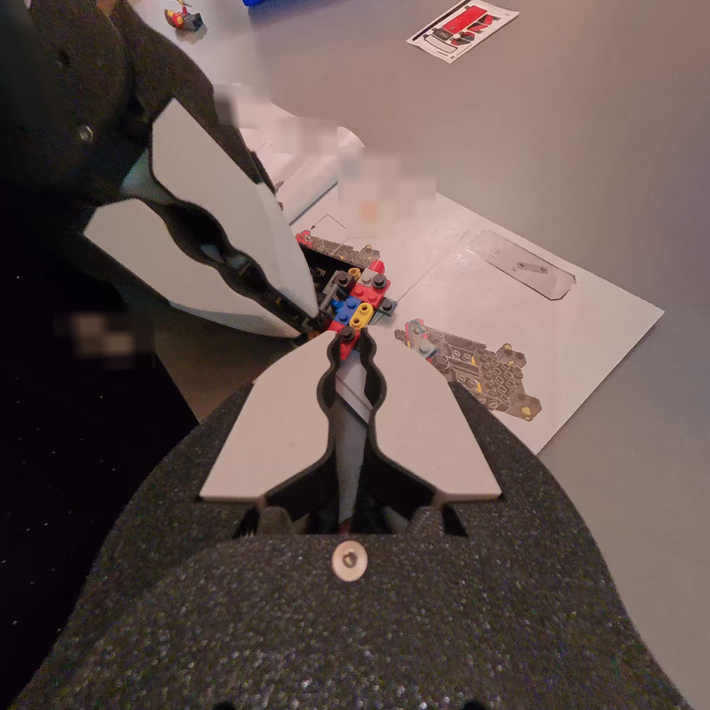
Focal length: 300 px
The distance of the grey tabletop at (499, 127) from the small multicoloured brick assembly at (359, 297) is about 15.3 centimetres.
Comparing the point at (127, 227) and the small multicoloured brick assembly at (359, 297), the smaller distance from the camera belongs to the point at (127, 227).
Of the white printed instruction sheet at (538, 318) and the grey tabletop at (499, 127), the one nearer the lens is the white printed instruction sheet.
